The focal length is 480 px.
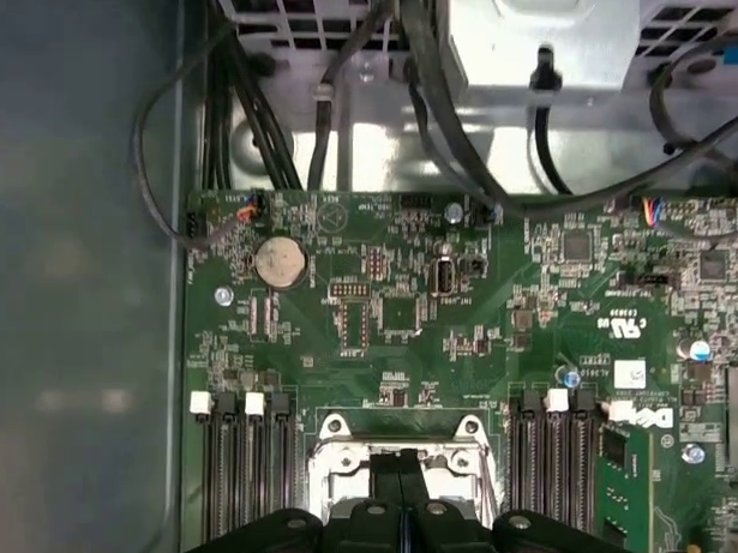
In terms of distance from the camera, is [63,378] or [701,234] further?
[701,234]

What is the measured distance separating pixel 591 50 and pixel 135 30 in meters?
0.140

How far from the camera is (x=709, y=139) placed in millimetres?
182

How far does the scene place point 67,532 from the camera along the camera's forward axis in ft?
0.405

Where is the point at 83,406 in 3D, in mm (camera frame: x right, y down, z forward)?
(-78, 36, 129)

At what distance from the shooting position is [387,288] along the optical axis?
0.646ft

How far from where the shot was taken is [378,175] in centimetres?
21.3

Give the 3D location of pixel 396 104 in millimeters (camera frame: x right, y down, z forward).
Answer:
(12, -77, 214)

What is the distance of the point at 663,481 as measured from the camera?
19.5 centimetres

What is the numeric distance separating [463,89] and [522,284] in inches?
3.94

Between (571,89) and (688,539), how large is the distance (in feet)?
0.626

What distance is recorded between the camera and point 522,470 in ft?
0.629

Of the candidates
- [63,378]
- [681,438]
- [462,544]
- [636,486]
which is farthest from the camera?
[681,438]

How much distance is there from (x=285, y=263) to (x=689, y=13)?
0.179 meters

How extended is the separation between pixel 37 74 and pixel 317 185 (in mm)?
114

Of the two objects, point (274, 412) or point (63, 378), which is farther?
point (274, 412)

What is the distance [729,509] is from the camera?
195 millimetres

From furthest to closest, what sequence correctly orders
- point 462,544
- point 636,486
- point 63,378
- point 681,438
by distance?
point 681,438 → point 636,486 → point 63,378 → point 462,544

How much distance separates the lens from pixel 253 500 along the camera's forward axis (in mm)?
190

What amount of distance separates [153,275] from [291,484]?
98mm

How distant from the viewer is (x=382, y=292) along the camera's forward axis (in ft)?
0.646

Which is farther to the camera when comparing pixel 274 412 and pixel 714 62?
pixel 714 62

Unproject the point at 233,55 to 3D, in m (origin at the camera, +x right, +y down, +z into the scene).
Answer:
(-0.058, -0.094, 0.201)
